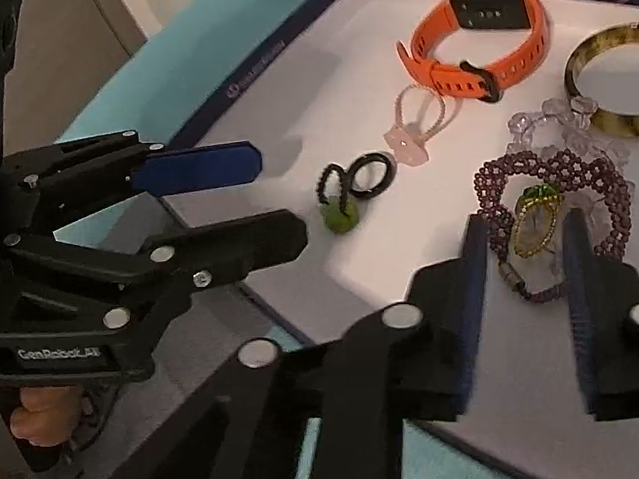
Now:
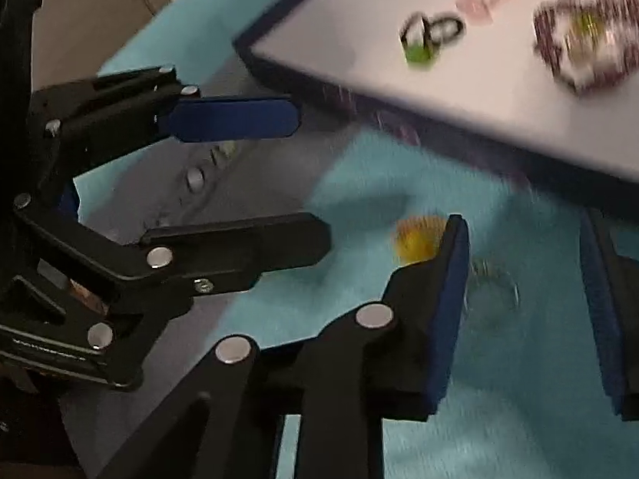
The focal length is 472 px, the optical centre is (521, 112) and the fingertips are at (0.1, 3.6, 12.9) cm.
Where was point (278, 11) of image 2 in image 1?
[197, 124]
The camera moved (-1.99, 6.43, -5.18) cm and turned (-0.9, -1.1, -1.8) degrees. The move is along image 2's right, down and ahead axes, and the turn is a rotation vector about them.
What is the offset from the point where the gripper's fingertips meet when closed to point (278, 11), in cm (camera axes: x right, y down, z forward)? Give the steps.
Match in image 1: (197, 124)
Lens distortion: too large to triangulate
Estimated depth ≈ 26.2 cm
Right of the camera ≈ -15.2 cm
Down from the camera ≈ -6.3 cm
Offset = (right, down, depth) − fingertips = (-15.2, -6.3, 26.2) − (0.1, 3.6, 12.9) = (-15.3, -9.9, 13.3) cm
Between the fingers? no
